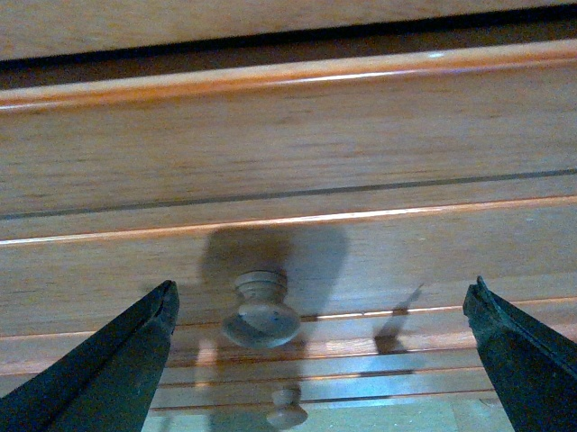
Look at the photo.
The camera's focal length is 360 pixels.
Okay, the spot at pixel column 486, row 265 versus the spot at pixel column 102, row 227: which one's closer to the camera?
Pretty sure it's the spot at pixel column 102, row 227.
Okay, the spot at pixel column 424, row 101 versus the round knob at column 262, row 311: which one's closer to the camera?
Pretty sure it's the spot at pixel column 424, row 101.
Okay, the spot at pixel column 492, row 330 versus the spot at pixel column 100, row 310: which one's closer to the camera?
Pretty sure it's the spot at pixel column 492, row 330.
In this picture, how far from the camera is the spot at pixel column 535, row 259?
That's 110 mm.
Estimate the real-world distance between the round knob at column 262, row 311 and the spot at pixel column 486, row 265.
They're about 71 mm apart.
How much distance lies between the spot at pixel column 424, row 101 and the spot at pixel column 100, row 310, point to point?
I'd say 118 mm.
Distance between the spot at pixel column 308, row 229 and the spot at pixel column 102, row 227 please
They're about 51 mm apart.
What's the distance from my viewpoint to the spot at pixel column 308, row 229?
91 mm from the camera.
